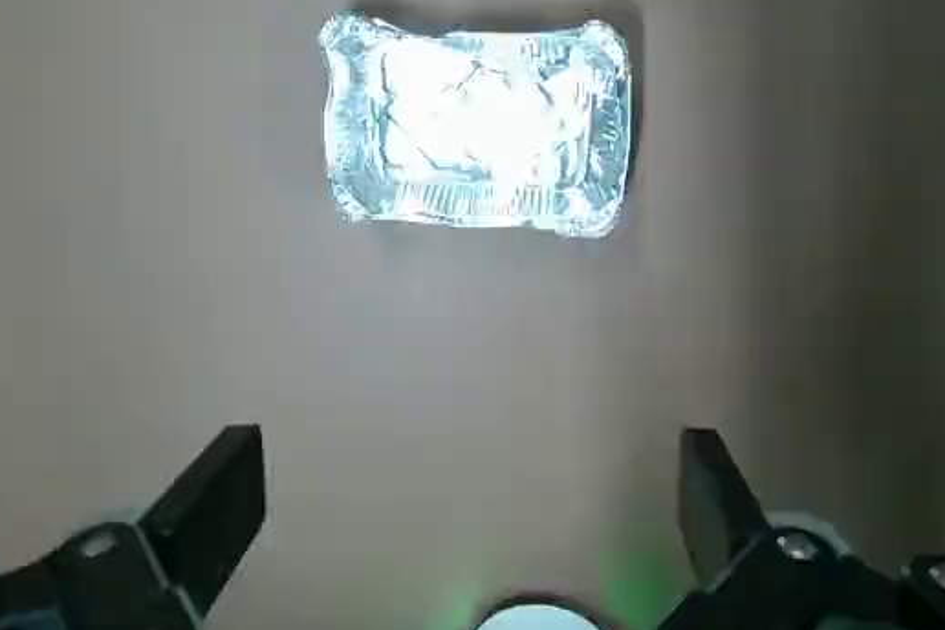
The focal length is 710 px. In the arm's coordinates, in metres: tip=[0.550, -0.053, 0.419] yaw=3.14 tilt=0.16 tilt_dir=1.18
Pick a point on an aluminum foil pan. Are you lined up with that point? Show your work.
Aluminum foil pan: at (460, 127)
Spot straight below the gripper: (543, 131)
Gap right in the image ~ -0.066 m
Gap up in the image ~ 0.003 m
Image right, in the arm's axes = (cos(yaw), sin(yaw)) = (cos(3.14), sin(3.14)) = (-1.000, 0.002)
Image up, in the arm's axes = (-sin(yaw), cos(yaw)) = (-0.002, -1.000)
Move = gap right * image right + gap up * image up = -0.066 * (-1.000, 0.002) + 0.003 * (-0.002, -1.000) = (0.066, -0.003) m
Goal = tip + move = (0.550, -0.053) + (0.066, -0.003) = (0.616, -0.056) m
Length of the move = sqrt(0.066**2 + (-0.003)**2) = 0.066 m
Lined up (within 0.02 m)? 0.066 >= 0.02, so no
